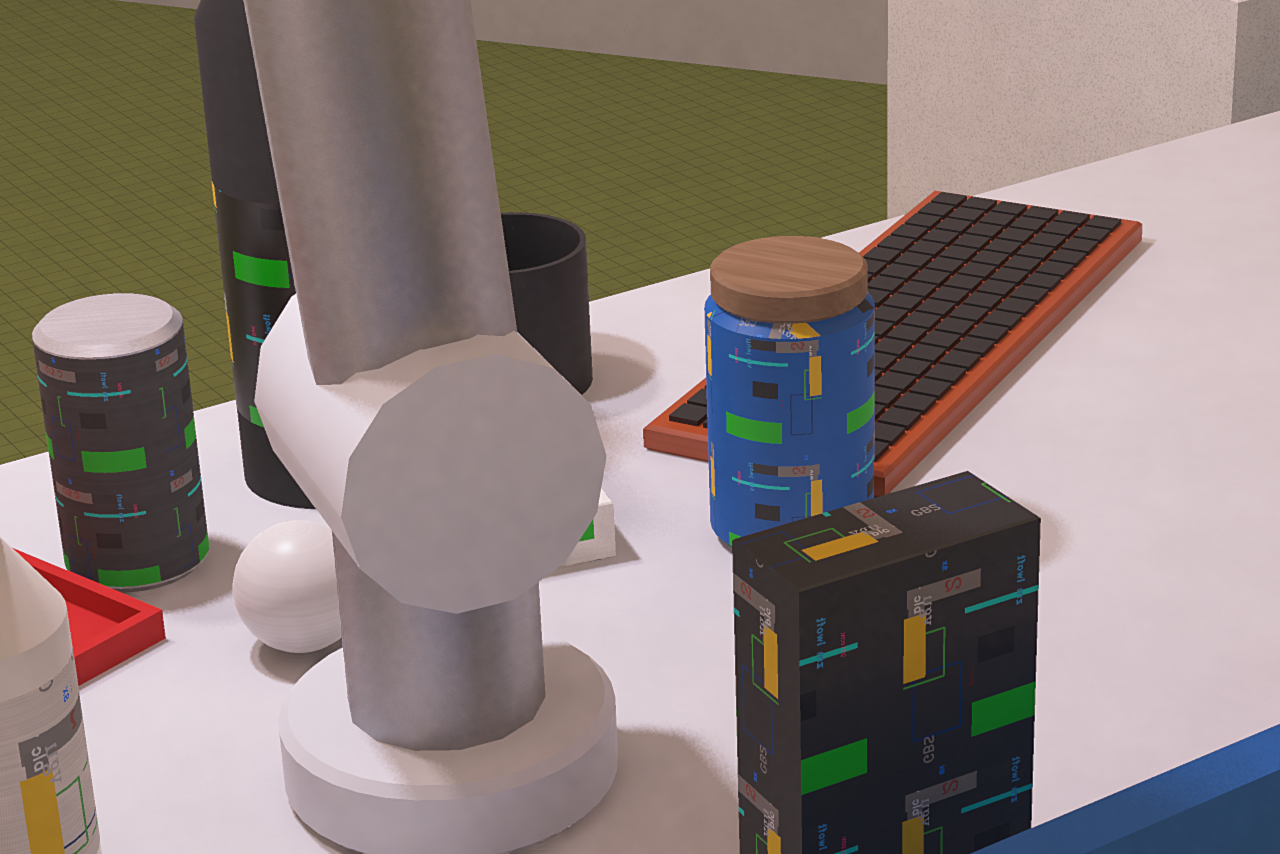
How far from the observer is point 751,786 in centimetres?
92.7

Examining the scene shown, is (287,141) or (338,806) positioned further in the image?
(338,806)

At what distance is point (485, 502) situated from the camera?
982 mm

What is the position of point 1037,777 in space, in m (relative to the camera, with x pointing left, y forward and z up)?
(-0.156, 1.072, -0.137)

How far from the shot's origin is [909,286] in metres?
1.482

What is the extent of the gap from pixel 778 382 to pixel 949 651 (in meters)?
0.307

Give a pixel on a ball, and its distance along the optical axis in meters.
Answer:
(289, 587), 1.147 meters

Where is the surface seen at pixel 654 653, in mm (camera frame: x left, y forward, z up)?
(-6, 1170, -97)

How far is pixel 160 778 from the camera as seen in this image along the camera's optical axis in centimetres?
109.4

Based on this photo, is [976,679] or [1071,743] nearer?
[976,679]

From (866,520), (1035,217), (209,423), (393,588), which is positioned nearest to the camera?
(866,520)

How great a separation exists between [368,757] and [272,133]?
0.245m

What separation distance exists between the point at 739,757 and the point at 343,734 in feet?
0.632

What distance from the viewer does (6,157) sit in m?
4.519

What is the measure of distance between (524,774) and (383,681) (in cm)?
6.4

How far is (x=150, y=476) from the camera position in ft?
3.975

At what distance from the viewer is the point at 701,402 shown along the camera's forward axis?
1.357 meters

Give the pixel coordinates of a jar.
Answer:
(788, 383)

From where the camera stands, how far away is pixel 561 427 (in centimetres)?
98.3
